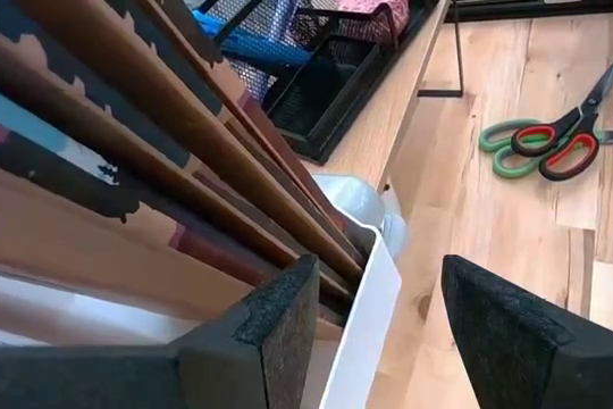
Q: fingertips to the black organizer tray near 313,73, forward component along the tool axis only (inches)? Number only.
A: 9.4
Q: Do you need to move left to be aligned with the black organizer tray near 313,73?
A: Yep.
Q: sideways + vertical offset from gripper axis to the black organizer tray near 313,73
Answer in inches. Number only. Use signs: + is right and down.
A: (-1.7, -2.2)
